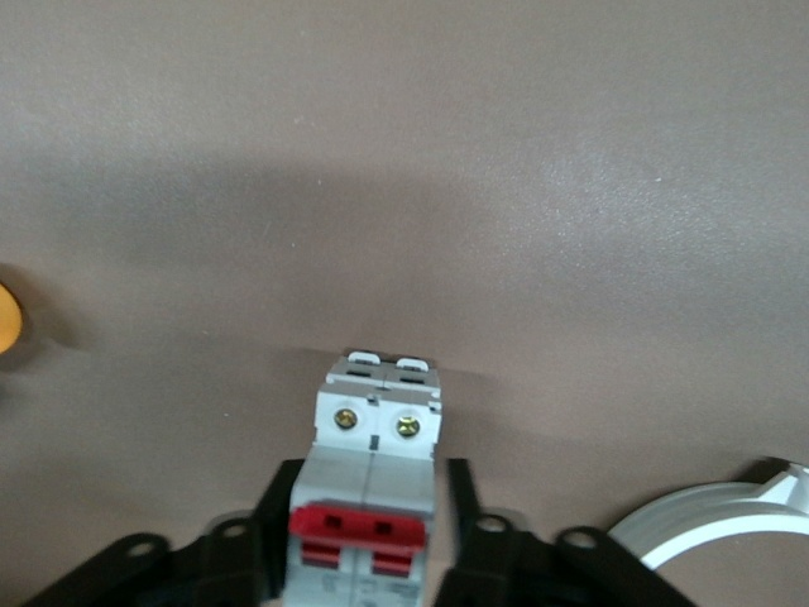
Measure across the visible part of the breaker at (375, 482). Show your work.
Real size ≈ 3.5 cm
Edge pixels: (298, 477), (434, 486)
Size in the image = √((434 − 298)² + (486 − 477)²) = 136 px
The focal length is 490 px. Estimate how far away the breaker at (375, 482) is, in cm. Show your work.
Depth = focal length × real size / size in the image = 490 × 3.5 / 136 = 12.6 cm
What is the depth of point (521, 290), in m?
0.169
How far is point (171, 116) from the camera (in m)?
0.161
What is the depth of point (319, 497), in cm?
11.9
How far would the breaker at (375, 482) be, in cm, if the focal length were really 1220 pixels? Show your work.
Depth = focal length × real size / size in the image = 1220 × 3.5 / 136 = 31.4 cm
